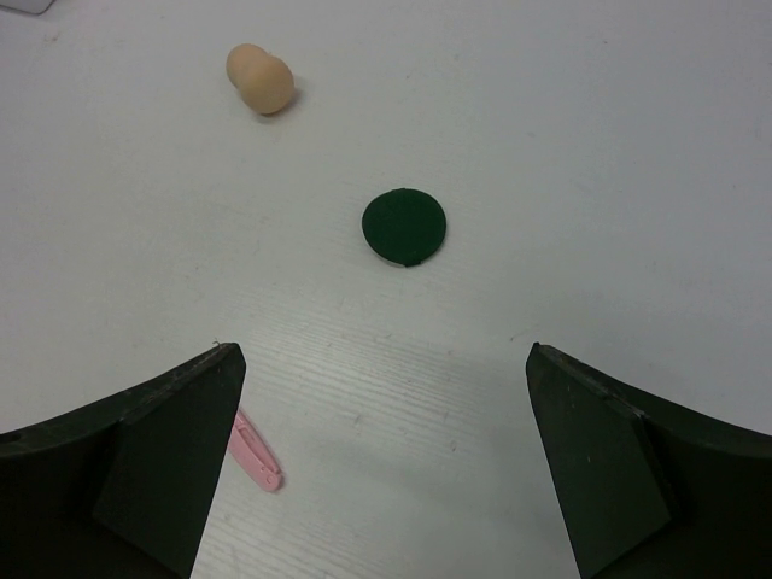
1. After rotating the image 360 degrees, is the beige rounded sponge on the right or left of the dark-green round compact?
left
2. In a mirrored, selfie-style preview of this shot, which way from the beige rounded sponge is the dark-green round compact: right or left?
left
